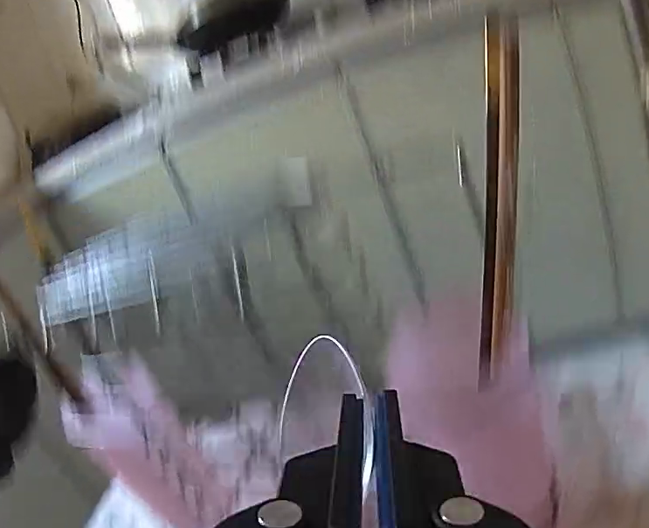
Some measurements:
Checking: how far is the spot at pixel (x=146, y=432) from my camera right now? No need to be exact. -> The camera is 28 centimetres from the spot at pixel (x=146, y=432).
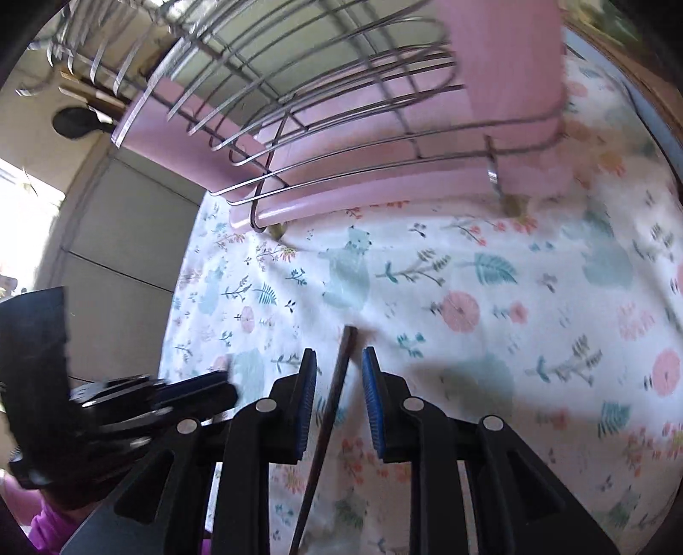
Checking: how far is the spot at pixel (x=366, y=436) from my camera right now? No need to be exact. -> The camera is 13 centimetres from the spot at pixel (x=366, y=436).
